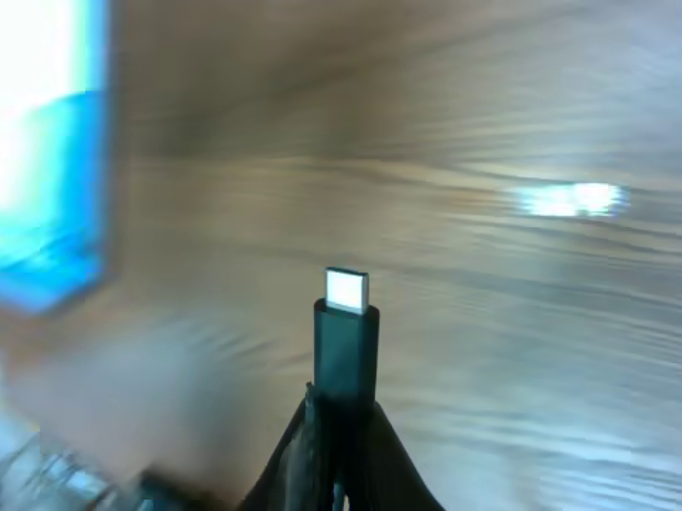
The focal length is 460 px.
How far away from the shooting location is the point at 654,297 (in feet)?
0.843

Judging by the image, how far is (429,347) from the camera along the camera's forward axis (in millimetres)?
339

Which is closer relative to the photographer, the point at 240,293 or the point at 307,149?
the point at 307,149

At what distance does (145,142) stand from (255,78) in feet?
0.522

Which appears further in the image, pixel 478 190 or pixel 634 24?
pixel 478 190

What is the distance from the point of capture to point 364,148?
1.123 ft

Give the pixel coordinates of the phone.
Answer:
[2, 142]

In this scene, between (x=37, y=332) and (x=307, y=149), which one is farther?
(x=37, y=332)

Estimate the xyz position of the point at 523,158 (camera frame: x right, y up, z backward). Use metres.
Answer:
(0.114, 0.061, -0.283)

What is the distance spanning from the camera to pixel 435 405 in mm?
344

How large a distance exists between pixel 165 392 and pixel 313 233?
289 millimetres

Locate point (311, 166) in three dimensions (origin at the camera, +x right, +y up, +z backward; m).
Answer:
(-0.023, 0.071, -0.370)

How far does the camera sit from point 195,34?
16.38 inches

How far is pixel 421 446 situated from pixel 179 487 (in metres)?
0.338

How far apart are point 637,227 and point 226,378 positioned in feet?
1.248

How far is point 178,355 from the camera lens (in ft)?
1.655

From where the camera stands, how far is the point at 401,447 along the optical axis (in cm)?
7.2

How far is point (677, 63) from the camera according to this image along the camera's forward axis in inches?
9.25
